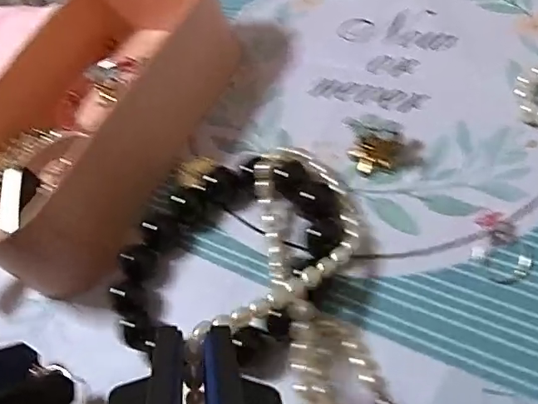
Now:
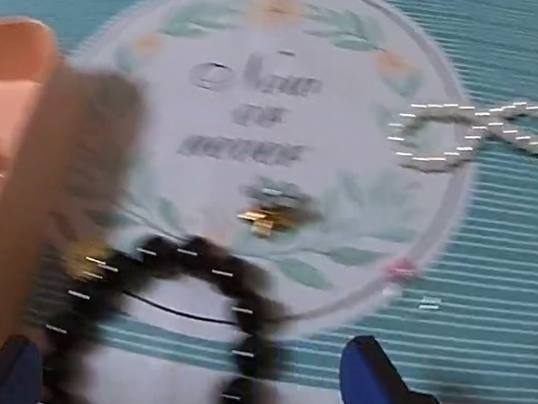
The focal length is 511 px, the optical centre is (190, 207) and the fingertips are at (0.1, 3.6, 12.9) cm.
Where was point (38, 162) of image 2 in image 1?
[172, 84]
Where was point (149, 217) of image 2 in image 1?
[265, 145]
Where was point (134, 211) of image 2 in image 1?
[254, 139]
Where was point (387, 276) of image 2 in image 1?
[480, 231]
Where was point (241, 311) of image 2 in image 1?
[312, 233]
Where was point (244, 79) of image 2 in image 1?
[386, 34]
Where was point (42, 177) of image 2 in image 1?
[175, 99]
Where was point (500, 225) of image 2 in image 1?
out of view
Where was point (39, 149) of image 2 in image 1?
[174, 72]
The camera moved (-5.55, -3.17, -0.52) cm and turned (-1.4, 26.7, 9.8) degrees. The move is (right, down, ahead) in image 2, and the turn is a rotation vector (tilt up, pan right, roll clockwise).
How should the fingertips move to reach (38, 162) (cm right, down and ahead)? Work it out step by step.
Same point in image 1: (172, 84)
Lens distortion: small
Without the rotation = (172, 84) rotated by (1.4, -26.7, -9.8) degrees = (-117, 79)
Parallax in x = -117 - 38 = -155 px
Pixels from centre = -117 - 190 = -307 px
Depth = (focal length * move right - pixels from centre * move ahead) / parallax = (511 * (-5.55) - (-307) * (-0.52)) / (-155) = (-2836.05 - 159.64) / (-155) = -2995.69 / (-155) = 19.3 cm
Right of the camera ≈ -6.0 cm
Down from the camera ≈ -1.8 cm
Offset = (right, down, depth) - fingertips = (-6.0, -1.8, 19.3) - (0.1, 3.6, 12.9) = (-6.1, -5.4, 6.4) cm
Between the fingers? no
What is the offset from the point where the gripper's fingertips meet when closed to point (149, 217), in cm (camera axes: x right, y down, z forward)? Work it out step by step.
Same point in image 1: (265, 145)
Lens distortion: small
Without the rotation = (265, 145) rotated by (1.4, -26.7, -9.8) degrees = (8, 138)
Parallax in x = 8 - 149 = -141 px
Pixels from centre = 8 - 190 = -182 px
Depth = (focal length * move right - pixels from centre * move ahead) / parallax = (511 * (-5.55) - (-182) * (-0.52)) / (-141) = (-2836.05 - 94.64) / (-141) = -2930.69 / (-141) = 20.8 cm
Right of the camera = (x - centre x) * depth / focal length = (149 - 190) * 20.8 / 511 = -1.7 cm
Down from the camera = (y - centre y) * depth / focal length = (217 - 207) * 20.8 / 511 = 0.4 cm
Offset = (right, down, depth) - fingertips = (-1.7, 0.4, 20.8) - (0.1, 3.6, 12.9) = (-1.8, -3.2, 7.9) cm
Between the fingers? no
